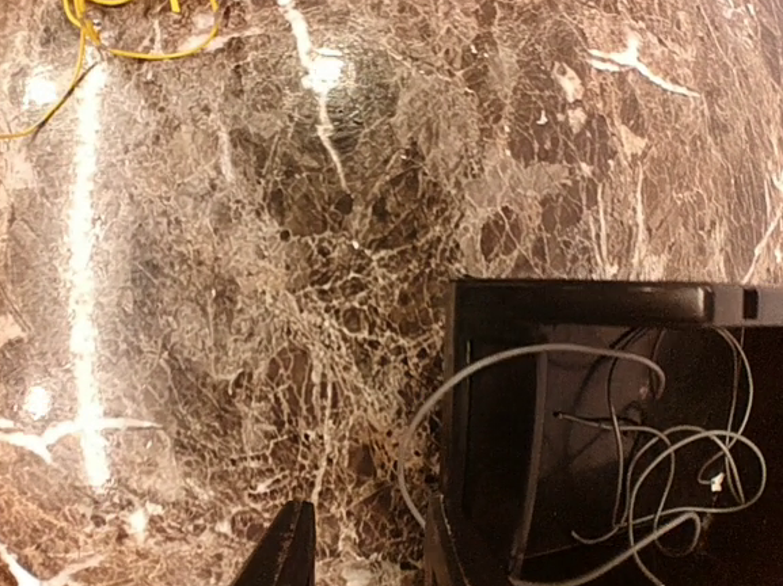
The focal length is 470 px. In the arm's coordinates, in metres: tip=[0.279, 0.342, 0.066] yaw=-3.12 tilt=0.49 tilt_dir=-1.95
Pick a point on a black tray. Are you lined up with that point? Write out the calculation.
Black tray: pixel (585, 300)
Going straight down, the gripper lands at: (338, 446)
Offset right in the picture ≈ 0.048 m
Offset up in the picture ≈ 0.048 m
Picture right, in the arm's axes = (cos(yaw), sin(yaw)) = (cos(-3.12), sin(-3.12)) = (-1.000, -0.022)
Picture up, in the arm's axes = (-sin(yaw), cos(yaw)) = (0.022, -1.000)
Move = offset right × picture right + offset up × picture up = 0.048 × (-1.000, -0.022) + 0.048 × (0.022, -1.000) = (-0.047, -0.049) m
Goal = tip + move = (0.279, 0.342) + (-0.047, -0.049) = (0.232, 0.293) m
Distance to move = √((-0.047)² + (-0.049)²) = 0.068 m
Lined up (within 0.02 m)? 0.068 ≥ 0.02, so no
